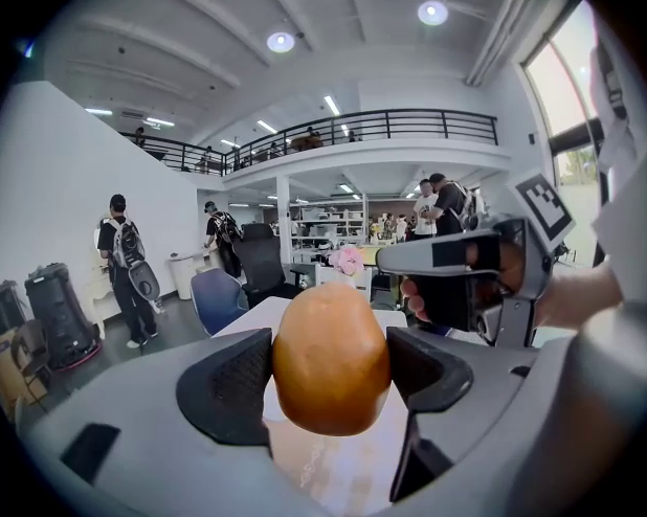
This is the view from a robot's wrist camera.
Operator: Work out how far the surface at column 227, row 281 is from the camera's viewpoint.
Robot: 119 cm
Operator: How far apart, point to point, are the surface at column 245, row 338 and the surface at column 242, row 151?
Robot: 592 cm
Operator: What depth does the camera see the surface at column 245, row 338 at?
Robot: 7 cm
Operator: Distance, the surface at column 191, row 204 to the surface at column 302, row 237?
Robot: 256 cm
Operator: How much farther away does the surface at column 314, row 135 sit than the surface at column 204, row 254?
Robot: 49 cm
Operator: Next, the distance between the surface at column 204, row 254 and the surface at column 314, row 135.
Robot: 376 cm
